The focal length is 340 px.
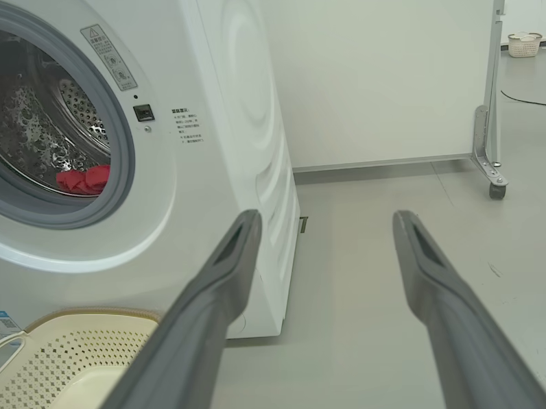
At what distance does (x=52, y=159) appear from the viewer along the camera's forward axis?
66.1cm

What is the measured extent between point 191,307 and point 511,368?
0.066m

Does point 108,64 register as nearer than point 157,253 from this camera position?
Yes

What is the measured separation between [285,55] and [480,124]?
23.66 inches

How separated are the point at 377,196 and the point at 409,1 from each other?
52.2 cm

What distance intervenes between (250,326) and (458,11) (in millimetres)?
885

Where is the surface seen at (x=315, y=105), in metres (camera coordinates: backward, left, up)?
(-0.966, -0.119, 0.288)

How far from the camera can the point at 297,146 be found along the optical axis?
1.042 m

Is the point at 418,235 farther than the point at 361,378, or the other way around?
the point at 361,378

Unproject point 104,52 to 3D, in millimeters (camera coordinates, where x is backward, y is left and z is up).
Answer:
(-412, 194, 176)

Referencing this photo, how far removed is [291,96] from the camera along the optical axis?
0.962 m

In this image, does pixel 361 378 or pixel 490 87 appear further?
pixel 490 87

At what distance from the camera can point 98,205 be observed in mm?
521

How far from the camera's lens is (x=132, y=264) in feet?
1.813

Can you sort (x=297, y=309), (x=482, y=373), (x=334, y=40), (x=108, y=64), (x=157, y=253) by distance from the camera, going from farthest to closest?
(x=334, y=40)
(x=297, y=309)
(x=157, y=253)
(x=108, y=64)
(x=482, y=373)

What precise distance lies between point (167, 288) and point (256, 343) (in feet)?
0.665

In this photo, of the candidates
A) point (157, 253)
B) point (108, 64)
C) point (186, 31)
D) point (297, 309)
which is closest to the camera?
point (186, 31)

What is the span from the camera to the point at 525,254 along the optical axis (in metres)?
0.697

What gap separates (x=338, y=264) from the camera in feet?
2.604

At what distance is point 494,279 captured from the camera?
2.163 ft

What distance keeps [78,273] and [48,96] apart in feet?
1.093

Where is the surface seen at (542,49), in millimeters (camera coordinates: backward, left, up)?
(-2387, -2080, 1216)

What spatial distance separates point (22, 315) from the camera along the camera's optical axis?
65.3cm
